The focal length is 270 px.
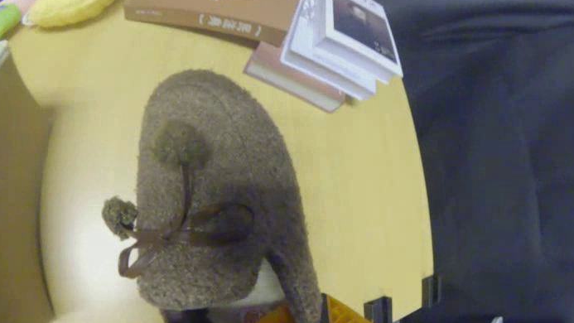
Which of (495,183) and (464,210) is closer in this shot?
(495,183)

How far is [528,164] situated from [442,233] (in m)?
0.51

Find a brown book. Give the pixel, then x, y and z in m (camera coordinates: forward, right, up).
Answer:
(214,3), at (0.337, -0.118, 0.280)

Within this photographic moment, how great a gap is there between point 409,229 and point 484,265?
71.9cm

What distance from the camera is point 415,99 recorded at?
3.610 ft

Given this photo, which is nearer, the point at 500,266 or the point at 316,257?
the point at 316,257

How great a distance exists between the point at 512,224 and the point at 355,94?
2.881ft

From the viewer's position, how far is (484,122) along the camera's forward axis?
0.84 m

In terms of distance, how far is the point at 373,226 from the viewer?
17.06 inches

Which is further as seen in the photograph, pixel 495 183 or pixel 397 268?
pixel 495 183

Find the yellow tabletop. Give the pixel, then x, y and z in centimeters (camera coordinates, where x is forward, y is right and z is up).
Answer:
(354,177), at (44.4, 11.3, -3.0)

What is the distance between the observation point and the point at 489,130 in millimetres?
827

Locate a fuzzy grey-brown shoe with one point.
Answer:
(214, 177)

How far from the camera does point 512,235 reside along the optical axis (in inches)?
28.66

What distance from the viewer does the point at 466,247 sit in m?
0.89

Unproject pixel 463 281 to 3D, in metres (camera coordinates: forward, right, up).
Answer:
(0.883, 0.759, -0.576)

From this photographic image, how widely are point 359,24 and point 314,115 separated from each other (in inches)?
8.36

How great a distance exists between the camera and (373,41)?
411mm

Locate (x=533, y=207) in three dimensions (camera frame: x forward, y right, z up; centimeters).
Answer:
(67.0, 88.4, -15.4)

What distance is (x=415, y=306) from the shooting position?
43.5cm
